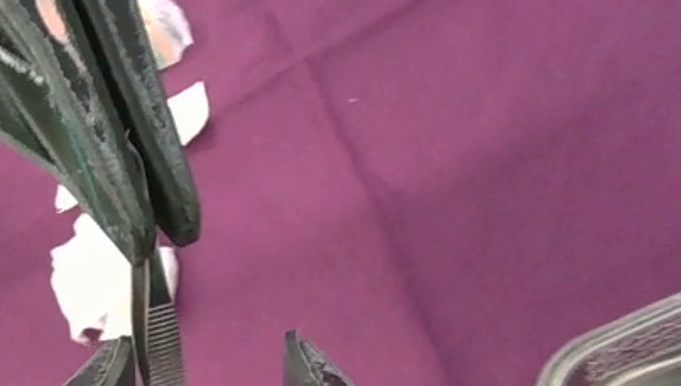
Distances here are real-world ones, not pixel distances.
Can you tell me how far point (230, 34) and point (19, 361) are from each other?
0.278 metres

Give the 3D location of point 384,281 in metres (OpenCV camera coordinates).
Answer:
(0.022, 0.047, 0.388)

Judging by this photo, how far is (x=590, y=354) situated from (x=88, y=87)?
20.6 cm

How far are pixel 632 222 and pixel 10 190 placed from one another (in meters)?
0.436

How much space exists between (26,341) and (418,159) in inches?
10.94

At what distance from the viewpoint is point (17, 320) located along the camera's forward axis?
0.469 m

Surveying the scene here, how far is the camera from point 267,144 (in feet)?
1.552

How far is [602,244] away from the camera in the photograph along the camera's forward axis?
14.18 inches

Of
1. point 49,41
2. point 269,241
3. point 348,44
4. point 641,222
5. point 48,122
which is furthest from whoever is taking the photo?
point 348,44

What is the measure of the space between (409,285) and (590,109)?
0.421ft

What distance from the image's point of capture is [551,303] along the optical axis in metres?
0.352

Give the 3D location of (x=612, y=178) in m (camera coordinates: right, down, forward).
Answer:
(0.127, -0.005, 0.377)

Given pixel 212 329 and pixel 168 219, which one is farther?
pixel 212 329

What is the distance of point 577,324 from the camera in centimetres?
34.3

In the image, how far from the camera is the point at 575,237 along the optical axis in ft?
1.204

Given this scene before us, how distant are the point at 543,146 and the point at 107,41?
311 millimetres

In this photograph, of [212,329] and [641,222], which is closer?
[641,222]

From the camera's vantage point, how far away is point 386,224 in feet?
1.338

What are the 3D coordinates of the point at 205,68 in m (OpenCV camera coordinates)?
(-0.100, -0.090, 0.537)

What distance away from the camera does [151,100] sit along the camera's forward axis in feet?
0.419

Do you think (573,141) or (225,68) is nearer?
(573,141)

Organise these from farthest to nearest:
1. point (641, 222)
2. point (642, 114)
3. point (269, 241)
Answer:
point (269, 241)
point (642, 114)
point (641, 222)

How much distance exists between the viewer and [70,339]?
44.3cm
